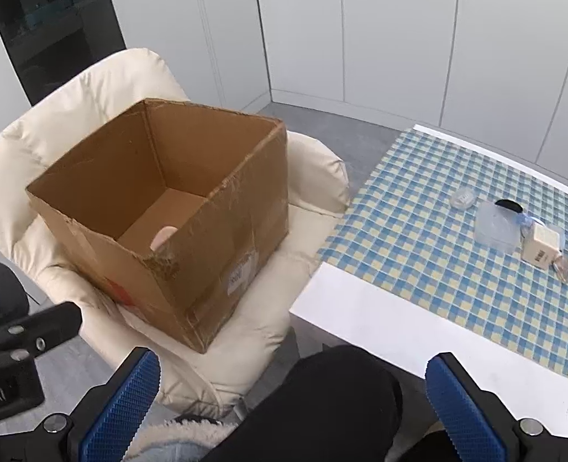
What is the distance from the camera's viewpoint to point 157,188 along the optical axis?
2.200ft

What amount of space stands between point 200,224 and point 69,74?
858 millimetres

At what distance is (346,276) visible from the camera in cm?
47.6

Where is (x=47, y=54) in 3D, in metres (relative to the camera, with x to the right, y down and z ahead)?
(-0.672, -0.519, 0.703)

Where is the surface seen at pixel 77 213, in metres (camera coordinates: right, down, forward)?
(-0.348, -0.036, 0.499)

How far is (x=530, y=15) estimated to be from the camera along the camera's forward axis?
2.543 feet

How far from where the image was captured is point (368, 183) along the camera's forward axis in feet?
1.968

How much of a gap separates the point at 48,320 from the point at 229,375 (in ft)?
1.204

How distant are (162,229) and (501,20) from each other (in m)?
1.282

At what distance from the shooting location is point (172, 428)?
12.27 inches

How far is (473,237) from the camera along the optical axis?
0.498m

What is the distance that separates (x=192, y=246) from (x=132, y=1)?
1.015m

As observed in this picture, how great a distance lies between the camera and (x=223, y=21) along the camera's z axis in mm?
1242

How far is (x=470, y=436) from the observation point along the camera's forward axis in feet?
0.230

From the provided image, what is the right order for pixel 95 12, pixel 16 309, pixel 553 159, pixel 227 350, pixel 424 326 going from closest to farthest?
pixel 16 309, pixel 424 326, pixel 227 350, pixel 95 12, pixel 553 159

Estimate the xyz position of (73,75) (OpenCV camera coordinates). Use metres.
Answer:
(-0.635, -0.484, 0.815)

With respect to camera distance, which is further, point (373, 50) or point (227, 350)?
point (373, 50)

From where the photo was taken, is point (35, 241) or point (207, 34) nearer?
point (35, 241)

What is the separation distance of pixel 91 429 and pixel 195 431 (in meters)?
0.304

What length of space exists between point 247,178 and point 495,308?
385mm

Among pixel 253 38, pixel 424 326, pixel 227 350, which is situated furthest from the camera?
pixel 253 38

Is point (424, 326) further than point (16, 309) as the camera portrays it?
Yes

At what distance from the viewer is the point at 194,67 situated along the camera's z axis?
1228mm
